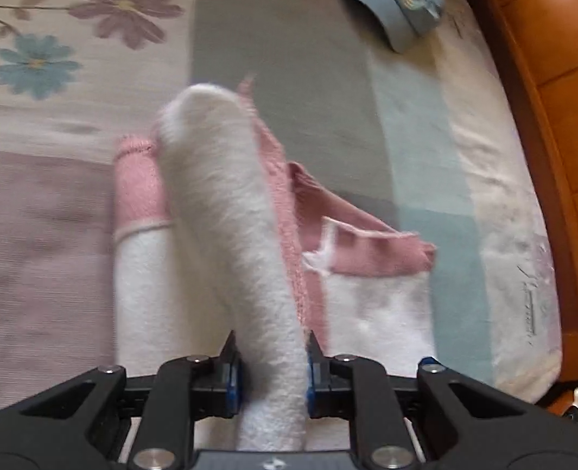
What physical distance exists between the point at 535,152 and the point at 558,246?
20.6cm

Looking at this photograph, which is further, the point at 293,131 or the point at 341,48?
the point at 341,48

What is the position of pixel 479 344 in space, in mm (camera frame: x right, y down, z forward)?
(248, 140, 468)

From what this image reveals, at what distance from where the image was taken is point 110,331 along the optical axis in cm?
24.1

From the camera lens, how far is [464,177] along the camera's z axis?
0.547 meters

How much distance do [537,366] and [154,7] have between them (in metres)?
0.739

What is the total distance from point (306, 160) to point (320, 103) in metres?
0.078

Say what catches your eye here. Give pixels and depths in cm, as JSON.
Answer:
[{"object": "pink-and-white sweater", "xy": [365, 307], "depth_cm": 35.5}, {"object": "bed", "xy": [7, 204], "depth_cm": 22.1}]

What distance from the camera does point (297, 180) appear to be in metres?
0.341

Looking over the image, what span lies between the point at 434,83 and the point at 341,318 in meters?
0.441

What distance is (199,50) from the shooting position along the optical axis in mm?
343

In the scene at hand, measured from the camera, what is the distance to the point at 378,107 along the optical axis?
1.547 feet

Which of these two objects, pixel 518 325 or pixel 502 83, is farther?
pixel 502 83

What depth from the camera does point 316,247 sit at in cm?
34.6

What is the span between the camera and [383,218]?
0.419 m

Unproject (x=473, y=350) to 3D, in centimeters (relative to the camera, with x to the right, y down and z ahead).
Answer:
(23.5, 14.5, 45.9)

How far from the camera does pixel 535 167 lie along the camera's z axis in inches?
29.05

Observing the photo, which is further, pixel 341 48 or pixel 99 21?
pixel 341 48
